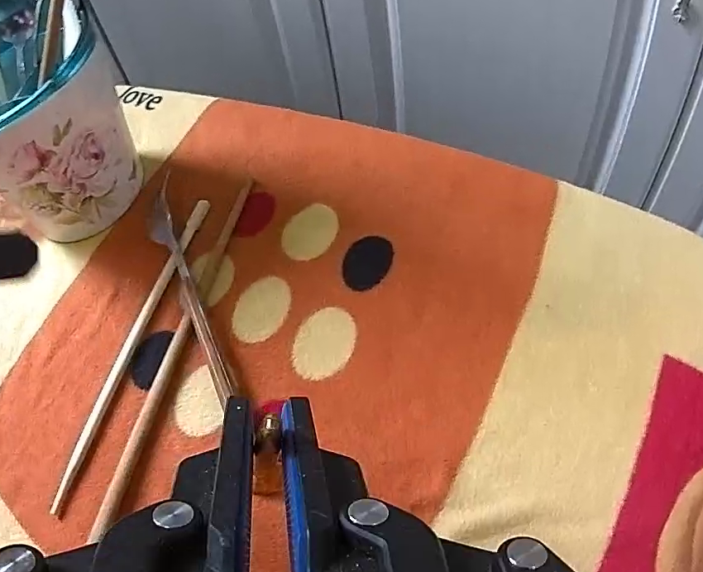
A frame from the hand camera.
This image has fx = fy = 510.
> The floral cup seen at x=51, y=161 and point x=544, y=109: distance, in millimetres?
about 525 millimetres
> So how far away from us is point x=207, y=433 in this picture, in millimetres?
about 235 millimetres
> How far into the scene is the orange patterned cloth seen at x=458, y=234, counting from the camera, in millimetres?
about 287 millimetres
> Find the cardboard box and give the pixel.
I don't see any cardboard box in this image.
> From the camera's point of view, is point x=630, y=433 more than 410 millimetres away?
nope
